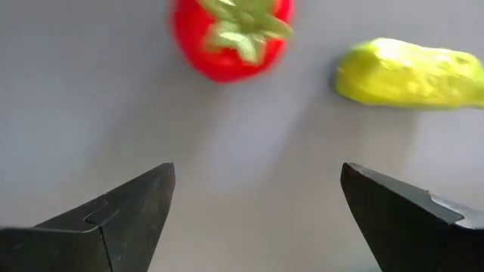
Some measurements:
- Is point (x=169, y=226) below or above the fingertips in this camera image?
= below
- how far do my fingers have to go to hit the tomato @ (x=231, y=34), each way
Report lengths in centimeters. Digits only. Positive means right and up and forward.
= -1.6, 6.1, 2.9
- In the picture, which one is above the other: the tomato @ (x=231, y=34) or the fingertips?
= the tomato @ (x=231, y=34)
